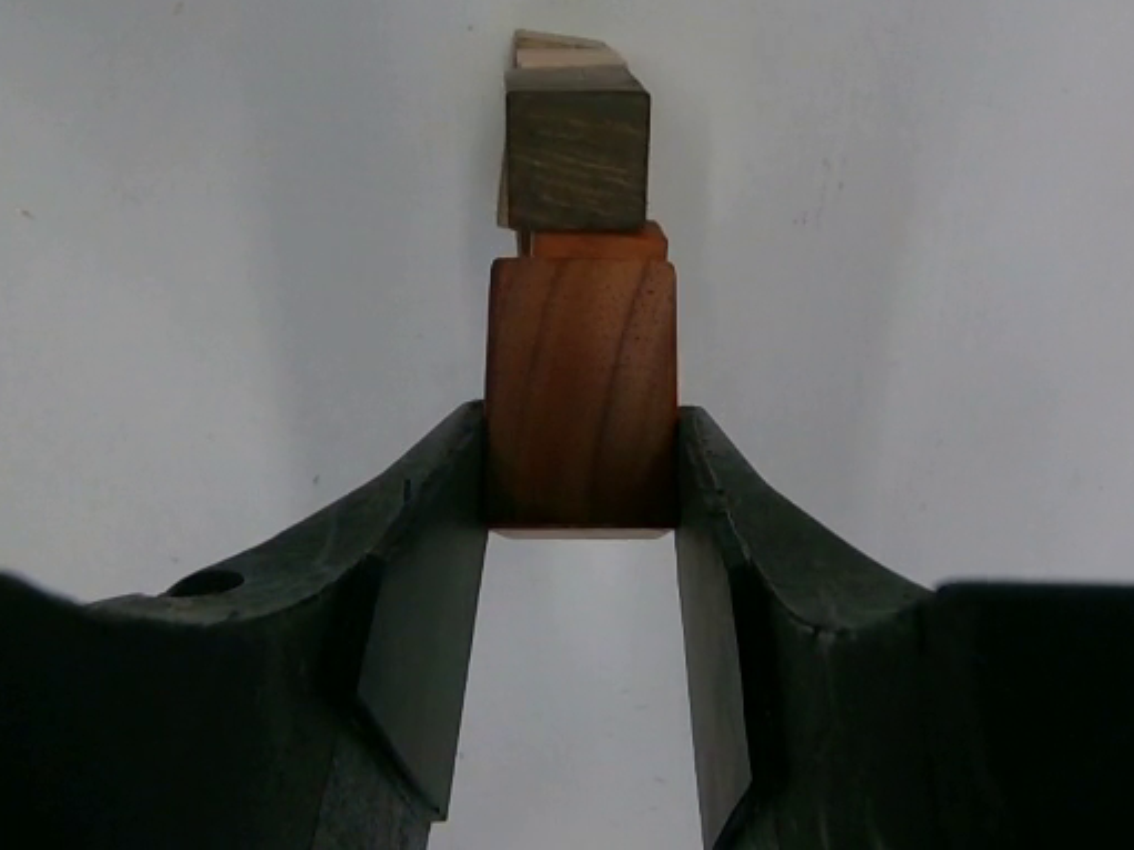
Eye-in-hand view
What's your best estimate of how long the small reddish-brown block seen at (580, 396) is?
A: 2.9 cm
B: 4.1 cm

B: 4.1 cm

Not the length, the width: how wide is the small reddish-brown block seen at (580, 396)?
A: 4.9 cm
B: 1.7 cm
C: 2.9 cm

C: 2.9 cm

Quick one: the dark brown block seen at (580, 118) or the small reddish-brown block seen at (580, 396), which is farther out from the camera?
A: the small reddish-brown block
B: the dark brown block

B: the dark brown block

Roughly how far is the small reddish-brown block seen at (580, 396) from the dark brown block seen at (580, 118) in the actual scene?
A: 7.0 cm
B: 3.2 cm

A: 7.0 cm

